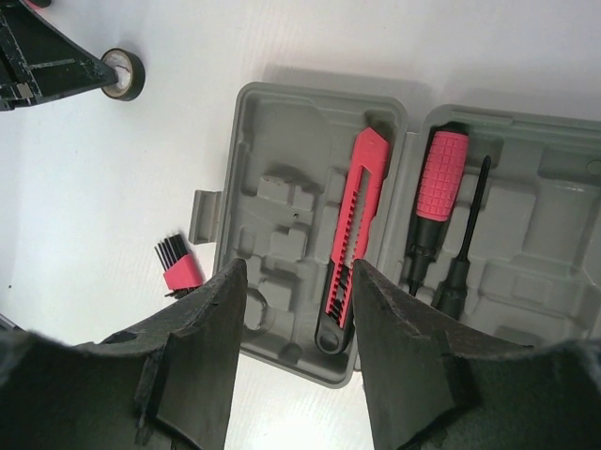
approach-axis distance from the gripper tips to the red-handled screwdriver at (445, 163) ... 3.3 in.
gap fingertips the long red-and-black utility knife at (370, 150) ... 4.8 in.
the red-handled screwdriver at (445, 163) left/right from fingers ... 3.4 in right.
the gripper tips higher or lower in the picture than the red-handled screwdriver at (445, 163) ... Lower.
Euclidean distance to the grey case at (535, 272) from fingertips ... 6.3 in.
